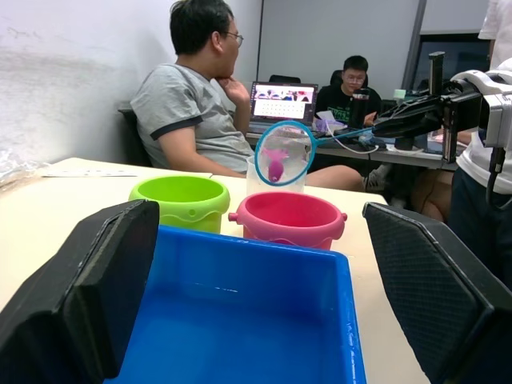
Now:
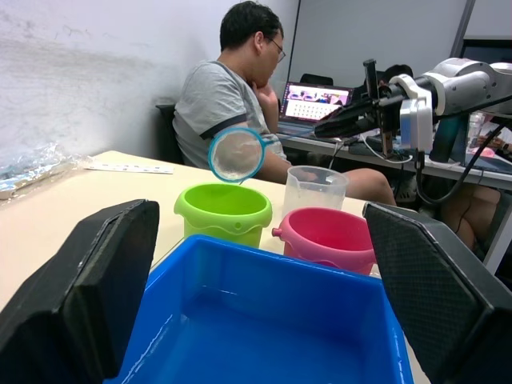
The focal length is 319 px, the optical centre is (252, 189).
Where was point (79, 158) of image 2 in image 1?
[35, 165]
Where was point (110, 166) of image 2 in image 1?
[70, 172]
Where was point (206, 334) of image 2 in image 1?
[165, 324]
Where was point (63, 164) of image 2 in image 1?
[17, 172]
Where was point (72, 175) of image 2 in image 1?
[27, 183]
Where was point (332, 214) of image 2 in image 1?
[289, 196]
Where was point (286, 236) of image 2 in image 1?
[242, 219]
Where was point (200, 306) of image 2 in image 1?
[159, 297]
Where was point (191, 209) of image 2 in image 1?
hidden
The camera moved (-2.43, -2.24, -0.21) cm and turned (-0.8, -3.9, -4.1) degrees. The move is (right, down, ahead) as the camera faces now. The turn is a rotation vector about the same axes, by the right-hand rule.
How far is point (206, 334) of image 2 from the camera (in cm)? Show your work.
In image 1: (165, 324)
Lens distortion: small
With the camera's turn undone = (165, 324) rotated by (0.8, 3.9, 4.1) degrees = (179, 311)
Shift in x = 179 - 206 = -27 px
Pixels from centre = 179 - 252 = -73 px
Depth = (focal length * move right - pixels from centre * move ahead) / shift = (319 * (-2.43) - (-73) * (-0.21)) / (-27) = (-775.17 - 15.33) / (-27) = -790.5 / (-27) = 29.3 cm
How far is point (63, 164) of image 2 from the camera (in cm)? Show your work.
In image 1: (17, 172)
Lens distortion: small
With the camera's turn undone = (17, 172) rotated by (0.8, 3.9, 4.1) degrees = (51, 153)
Shift in x = 51 - 63 = -12 px
Pixels from centre = 51 - 252 = -201 px
Depth = (focal length * move right - pixels from centre * move ahead) / shift = (319 * (-2.43) - (-201) * (-0.21)) / (-12) = (-775.17 - 42.21) / (-12) = -817.38 / (-12) = 68.1 cm
